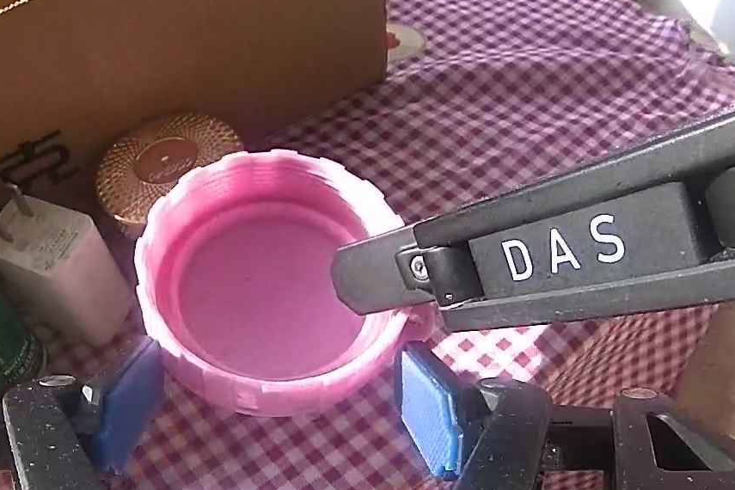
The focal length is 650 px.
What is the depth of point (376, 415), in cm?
19.8
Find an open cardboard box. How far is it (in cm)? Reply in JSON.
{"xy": [106, 21], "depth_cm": 21.4}
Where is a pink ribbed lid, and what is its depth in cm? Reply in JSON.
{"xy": [262, 296], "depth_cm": 16.3}
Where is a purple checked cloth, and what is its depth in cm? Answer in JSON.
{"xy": [494, 82], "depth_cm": 29.2}
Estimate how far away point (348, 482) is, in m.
0.183
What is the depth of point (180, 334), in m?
0.153
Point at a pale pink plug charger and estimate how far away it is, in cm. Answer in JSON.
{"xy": [64, 270], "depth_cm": 20.1}
